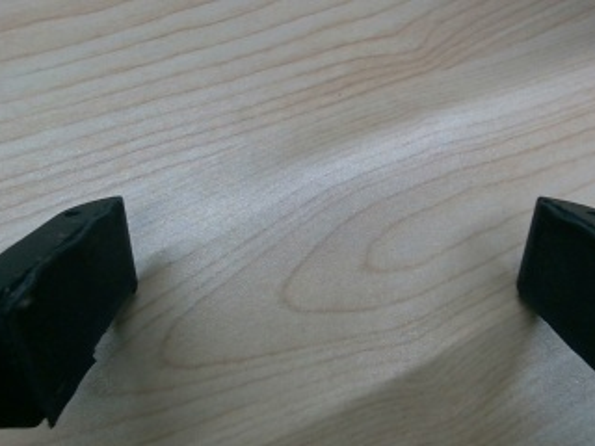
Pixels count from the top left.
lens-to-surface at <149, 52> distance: 5.1 inches
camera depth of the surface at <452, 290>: 3.9 inches
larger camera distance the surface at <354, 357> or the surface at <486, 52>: The surface at <486, 52>
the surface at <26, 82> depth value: 4.8 inches
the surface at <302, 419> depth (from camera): 3.4 inches
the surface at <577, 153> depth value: 4.6 inches
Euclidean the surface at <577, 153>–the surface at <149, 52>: 5.2 inches
